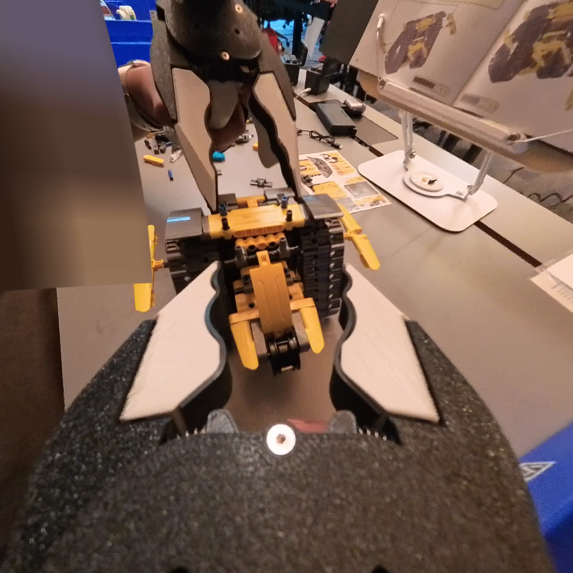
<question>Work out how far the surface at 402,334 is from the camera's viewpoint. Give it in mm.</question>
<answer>84 millimeters</answer>
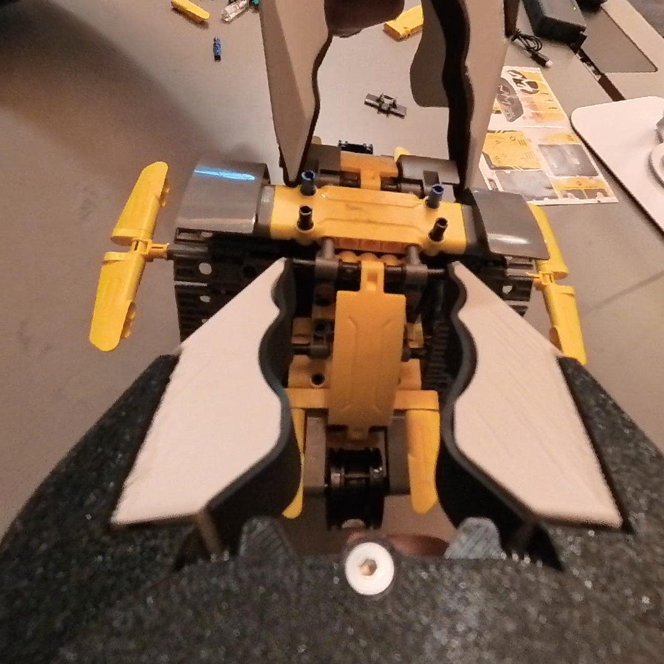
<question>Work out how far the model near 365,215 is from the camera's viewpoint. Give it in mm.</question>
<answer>149 millimeters</answer>
